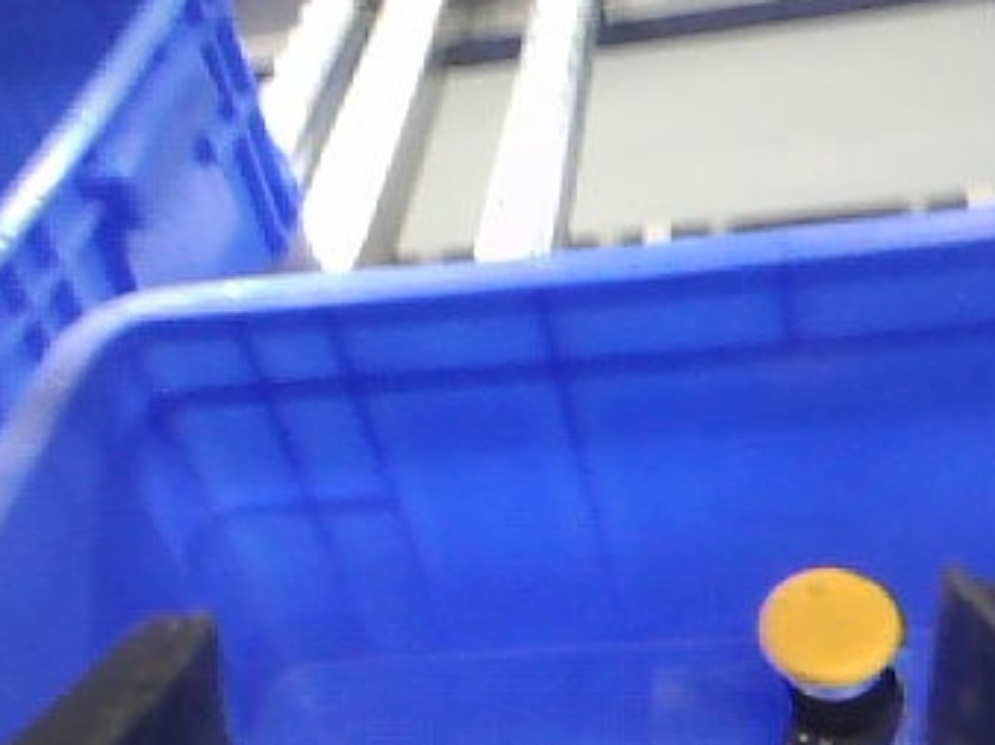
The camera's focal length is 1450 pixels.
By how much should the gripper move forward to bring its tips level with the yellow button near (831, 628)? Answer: About 24.6 centimetres.
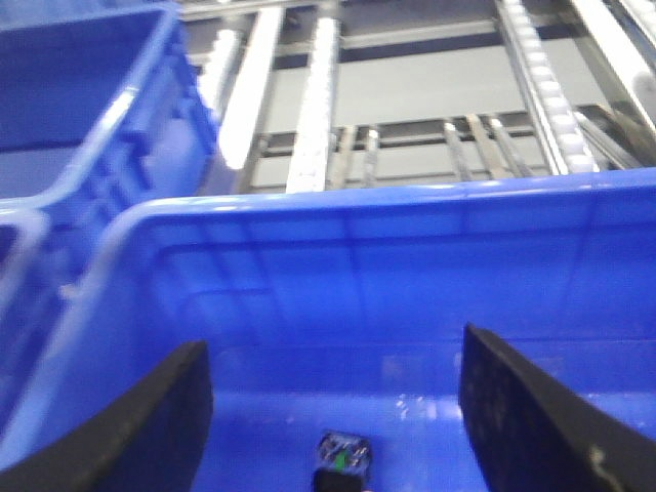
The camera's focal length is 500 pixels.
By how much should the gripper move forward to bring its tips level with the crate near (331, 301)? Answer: About 23.0 centimetres.
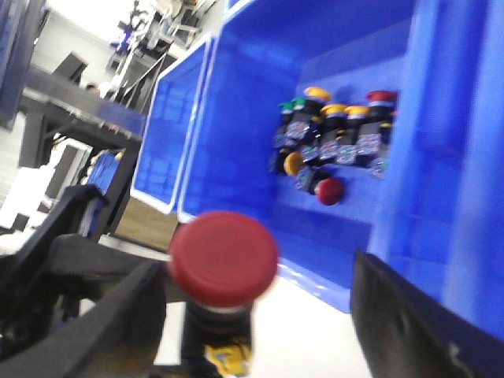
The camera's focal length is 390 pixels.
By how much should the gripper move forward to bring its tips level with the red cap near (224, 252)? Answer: About 1.6 centimetres.
